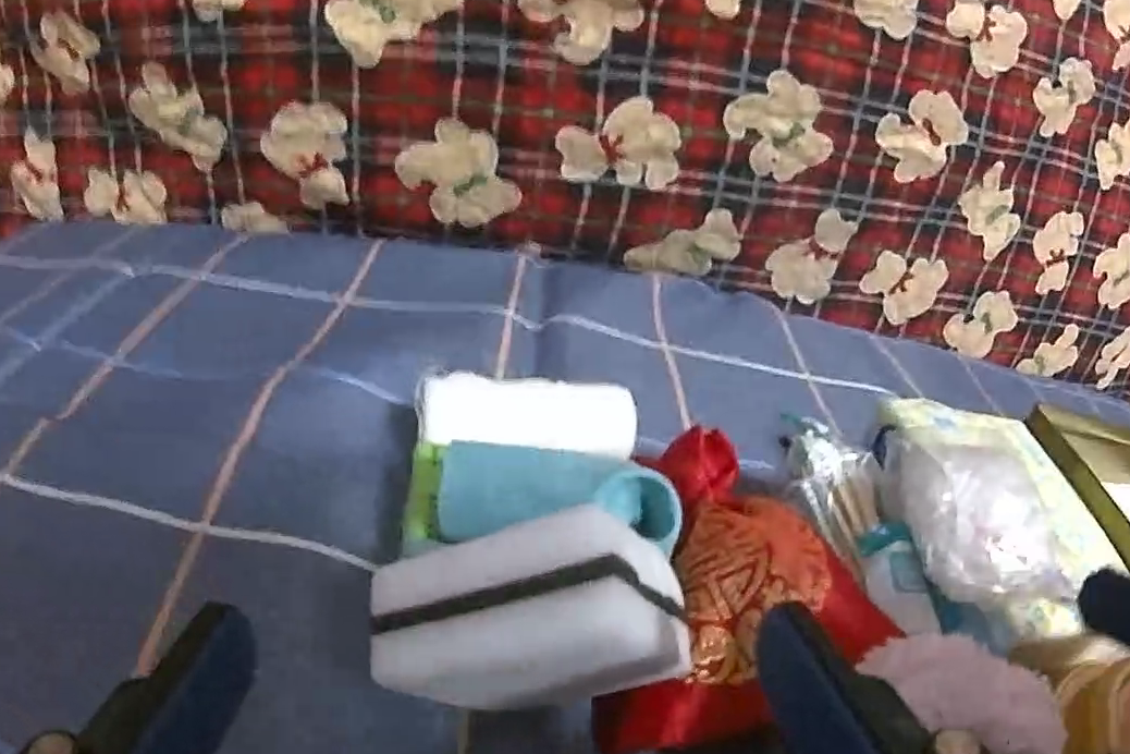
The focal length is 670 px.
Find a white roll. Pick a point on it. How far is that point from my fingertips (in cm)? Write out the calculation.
Where the fingertips would meet: at (501, 599), depth ~ 13.1 cm
White roll: at (457, 405), depth ~ 23.3 cm
Forward = object depth - fingertip depth = 23.3 - 13.1 = 10.2 cm
Right of the fingertips ~ -1.6 cm
Down from the fingertips ~ -4.2 cm
Straight-line distance = sqrt(forward**2 + right**2 + down**2) = sqrt(10.2**2 + (-1.6)**2 + (-4.2)**2) = 11.1 cm
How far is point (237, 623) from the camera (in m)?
0.10
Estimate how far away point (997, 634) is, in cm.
15.1
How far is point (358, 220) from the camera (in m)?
0.41
